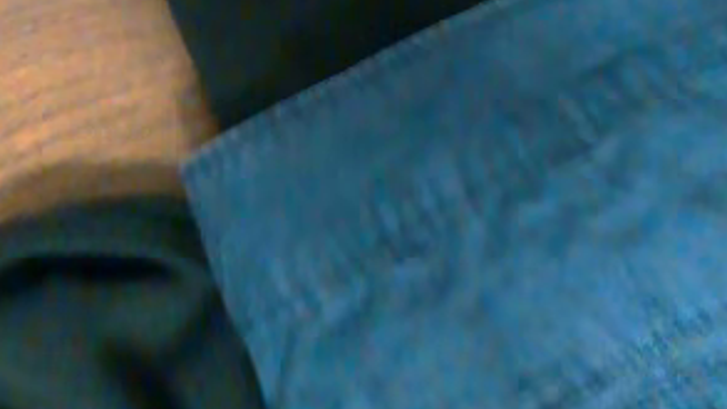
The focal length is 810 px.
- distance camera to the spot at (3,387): 165 millimetres
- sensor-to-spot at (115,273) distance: 175 millimetres
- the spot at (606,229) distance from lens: 190 millimetres
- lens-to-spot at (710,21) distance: 198 millimetres
